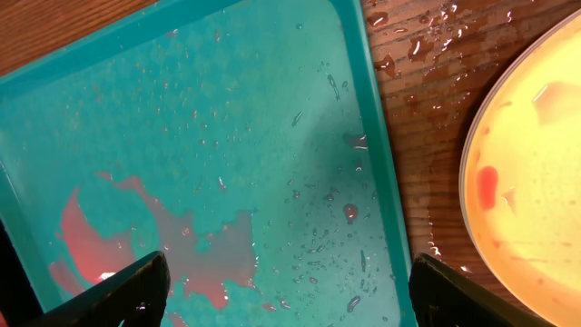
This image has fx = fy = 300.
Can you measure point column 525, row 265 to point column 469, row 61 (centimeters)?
Around 12.6 centimeters
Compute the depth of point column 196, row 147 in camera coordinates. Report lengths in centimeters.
Around 23.3 centimeters
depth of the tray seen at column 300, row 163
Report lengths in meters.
Around 0.210 meters
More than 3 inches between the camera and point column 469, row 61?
Yep
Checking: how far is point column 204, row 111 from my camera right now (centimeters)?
Around 22.3 centimeters
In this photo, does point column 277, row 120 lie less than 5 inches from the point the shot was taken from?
Nope
